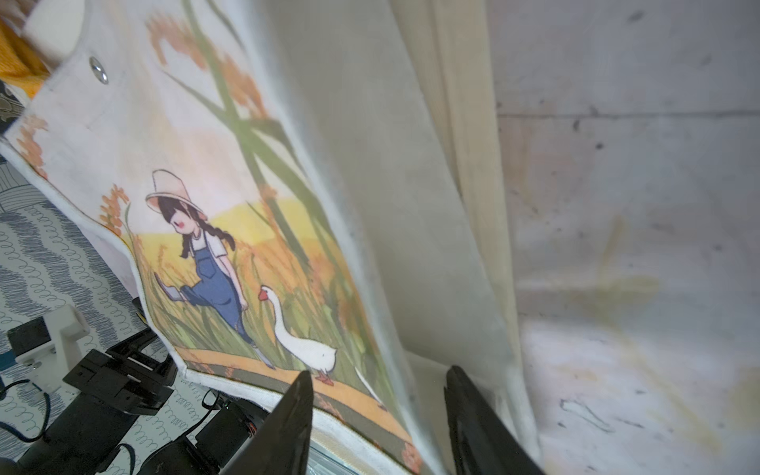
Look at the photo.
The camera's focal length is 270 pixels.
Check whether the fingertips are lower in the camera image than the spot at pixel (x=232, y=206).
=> yes
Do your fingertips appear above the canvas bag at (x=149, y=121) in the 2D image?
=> no
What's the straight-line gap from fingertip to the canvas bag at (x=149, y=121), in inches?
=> around 5.3 inches
